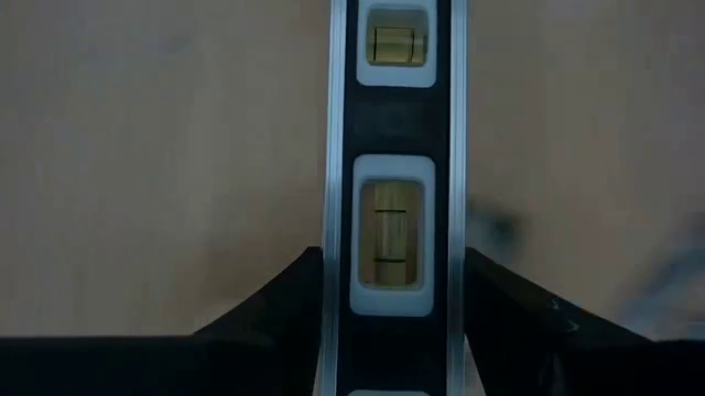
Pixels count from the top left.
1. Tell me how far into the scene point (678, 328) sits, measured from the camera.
Its depth is about 15.4 centimetres.
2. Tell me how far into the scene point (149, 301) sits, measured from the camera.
Its depth is about 11.9 centimetres.
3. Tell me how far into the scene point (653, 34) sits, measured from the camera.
Its depth is about 15.9 centimetres.
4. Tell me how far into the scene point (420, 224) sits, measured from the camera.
Its depth is about 9.5 centimetres.
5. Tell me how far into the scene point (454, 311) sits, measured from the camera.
Its depth is about 9.1 centimetres.
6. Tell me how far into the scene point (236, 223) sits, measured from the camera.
Its depth is about 12.5 centimetres.
